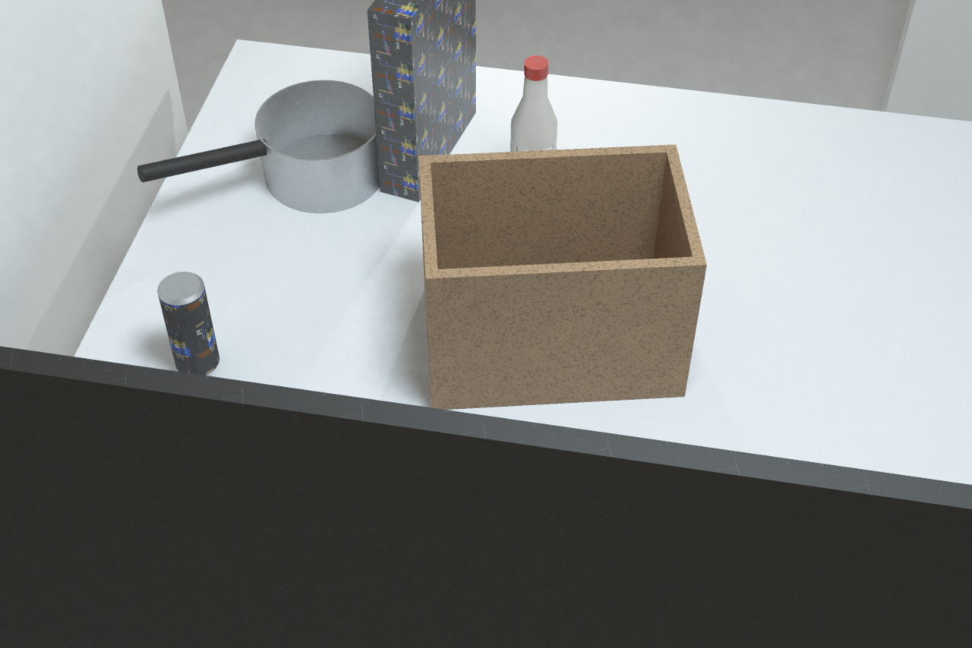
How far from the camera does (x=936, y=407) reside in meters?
1.62

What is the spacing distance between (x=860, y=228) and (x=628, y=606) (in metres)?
0.94

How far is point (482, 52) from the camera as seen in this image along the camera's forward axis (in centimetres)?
346.1

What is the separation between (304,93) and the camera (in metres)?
1.90

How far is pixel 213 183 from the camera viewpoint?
74.37 inches

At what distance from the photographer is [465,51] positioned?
1874 mm

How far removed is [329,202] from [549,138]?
1.017 feet

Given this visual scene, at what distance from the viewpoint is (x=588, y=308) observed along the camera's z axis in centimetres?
150.7

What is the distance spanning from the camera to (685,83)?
3.38 m

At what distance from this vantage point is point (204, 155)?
5.776 ft

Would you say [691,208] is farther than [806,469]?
Yes

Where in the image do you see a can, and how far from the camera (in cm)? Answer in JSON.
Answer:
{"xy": [188, 322], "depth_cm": 157.7}

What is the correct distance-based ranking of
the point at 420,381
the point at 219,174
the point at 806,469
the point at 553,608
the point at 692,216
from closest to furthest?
the point at 806,469, the point at 553,608, the point at 692,216, the point at 420,381, the point at 219,174

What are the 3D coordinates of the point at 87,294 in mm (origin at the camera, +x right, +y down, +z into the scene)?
(-571, -42, 1976)

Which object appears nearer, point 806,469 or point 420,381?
point 806,469

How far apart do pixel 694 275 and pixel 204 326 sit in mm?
564

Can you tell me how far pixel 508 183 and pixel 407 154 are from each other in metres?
0.24

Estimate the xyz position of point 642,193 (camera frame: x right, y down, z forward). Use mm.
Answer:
(187, -155, 1642)
